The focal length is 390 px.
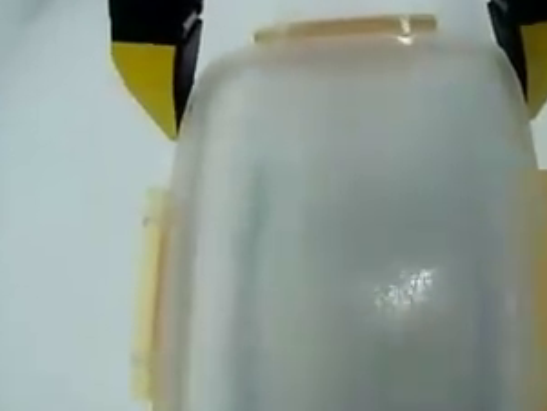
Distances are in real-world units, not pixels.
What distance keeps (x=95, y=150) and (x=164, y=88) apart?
169mm

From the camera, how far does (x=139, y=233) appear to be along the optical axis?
8.34 inches

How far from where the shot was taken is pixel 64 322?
0.212 meters

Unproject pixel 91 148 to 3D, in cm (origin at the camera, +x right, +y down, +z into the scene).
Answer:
(-13.2, -4.5, 25.5)

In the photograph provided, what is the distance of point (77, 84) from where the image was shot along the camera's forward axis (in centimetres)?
29.7

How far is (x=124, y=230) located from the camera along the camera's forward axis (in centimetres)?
21.7

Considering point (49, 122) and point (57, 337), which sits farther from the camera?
point (49, 122)

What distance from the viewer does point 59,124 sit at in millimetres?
285

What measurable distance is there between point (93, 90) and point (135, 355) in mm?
211

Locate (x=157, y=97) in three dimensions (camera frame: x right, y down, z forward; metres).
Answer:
(-0.037, -0.035, 0.115)

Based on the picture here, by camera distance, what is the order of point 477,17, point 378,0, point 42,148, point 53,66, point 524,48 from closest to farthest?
point 524,48 < point 477,17 < point 378,0 < point 42,148 < point 53,66

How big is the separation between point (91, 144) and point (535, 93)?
0.265m

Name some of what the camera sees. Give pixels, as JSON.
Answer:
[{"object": "round white counter", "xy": [15, 277]}]

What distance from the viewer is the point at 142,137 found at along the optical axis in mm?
238

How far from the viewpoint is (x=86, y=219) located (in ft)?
0.762

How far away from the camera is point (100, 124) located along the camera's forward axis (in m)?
0.261

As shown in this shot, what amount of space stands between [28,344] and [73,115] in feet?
0.573

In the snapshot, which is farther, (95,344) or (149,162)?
(149,162)
